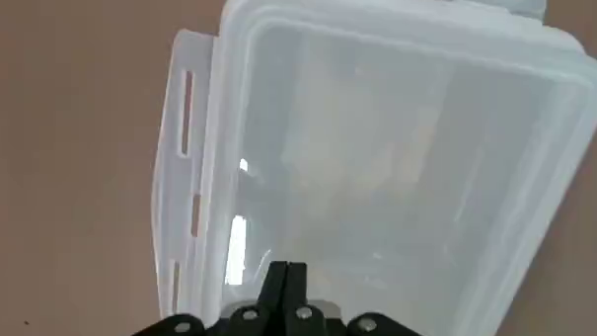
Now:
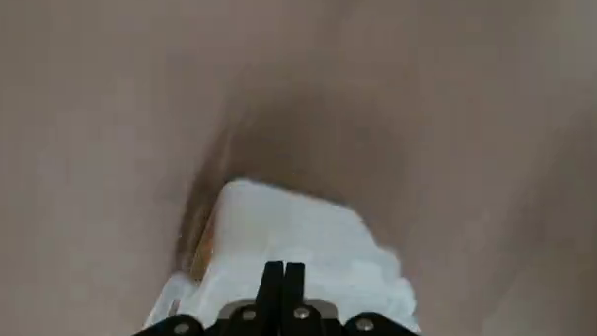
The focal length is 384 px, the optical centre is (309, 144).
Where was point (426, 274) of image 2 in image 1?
[590, 140]
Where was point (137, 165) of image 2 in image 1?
[166, 2]
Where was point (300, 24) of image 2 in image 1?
out of view
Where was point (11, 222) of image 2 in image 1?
[51, 100]
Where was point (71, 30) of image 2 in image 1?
out of view
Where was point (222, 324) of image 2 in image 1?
on the gripper
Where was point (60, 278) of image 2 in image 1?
[114, 171]
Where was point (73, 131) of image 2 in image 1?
out of view
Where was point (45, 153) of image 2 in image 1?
[65, 1]
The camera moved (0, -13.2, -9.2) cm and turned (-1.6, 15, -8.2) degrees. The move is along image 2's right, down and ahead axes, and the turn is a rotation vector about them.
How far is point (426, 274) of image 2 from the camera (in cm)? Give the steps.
Same point in image 1: (590, 140)
Lens distortion: small
Without the rotation = (590, 140) rotated by (1.6, -15, 8.2) degrees = (457, 159)
Parallax in y = 159 - 274 = -115 px
Pixels from centre = 159 - 144 = 15 px
Depth = (focal length * move down - pixels from centre * move ahead) / parallax = (384 * (-13.2) - 15 * (-9.2)) / (-115) = (-5068.8 - (-138)) / (-115) = -4930.8 / (-115) = 42.9 cm
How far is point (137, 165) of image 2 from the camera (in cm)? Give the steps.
Same point in image 1: (166, 2)
Lens distortion: small
Without the rotation = (166, 2) rotated by (1.6, -15, 8.2) degrees = (61, -61)
Parallax in y = -61 - 165 = -226 px
Pixels from centre = -61 - 144 = -205 px
Depth = (focal length * move down - pixels from centre * move ahead) / parallax = (384 * (-13.2) - (-205) * (-9.2)) / (-226) = (-5068.8 - 1886) / (-226) = -6954.8 / (-226) = 30.8 cm
